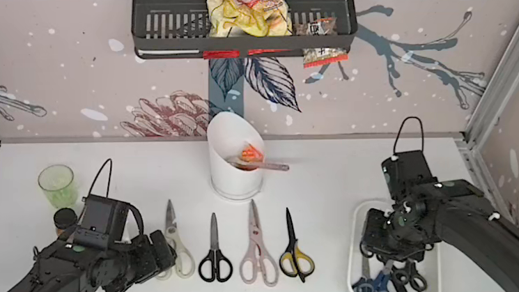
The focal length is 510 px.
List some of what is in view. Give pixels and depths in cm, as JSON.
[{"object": "small black scissors", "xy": [217, 267], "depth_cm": 100.0}, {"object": "pink kitchen scissors", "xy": [259, 267], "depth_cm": 100.3}, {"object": "green plastic cup", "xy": [60, 178], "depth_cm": 110.0}, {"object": "blue handled scissors", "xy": [375, 290], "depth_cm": 94.8}, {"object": "orange utensil in cup", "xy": [251, 159], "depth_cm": 108.6}, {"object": "small snack packet", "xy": [314, 57], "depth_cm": 91.0}]
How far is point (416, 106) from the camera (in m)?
1.24
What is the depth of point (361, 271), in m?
0.99
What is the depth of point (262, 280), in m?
0.99
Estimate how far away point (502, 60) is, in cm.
110.7
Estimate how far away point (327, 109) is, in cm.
123.8
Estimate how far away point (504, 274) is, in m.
0.55
